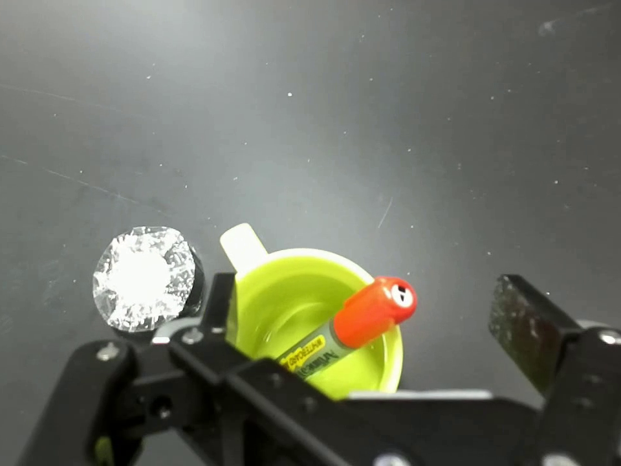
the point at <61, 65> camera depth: 39.9 centimetres.
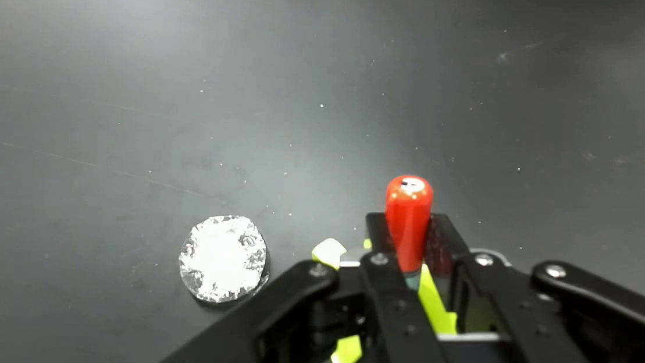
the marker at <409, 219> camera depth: 16.1 centimetres.
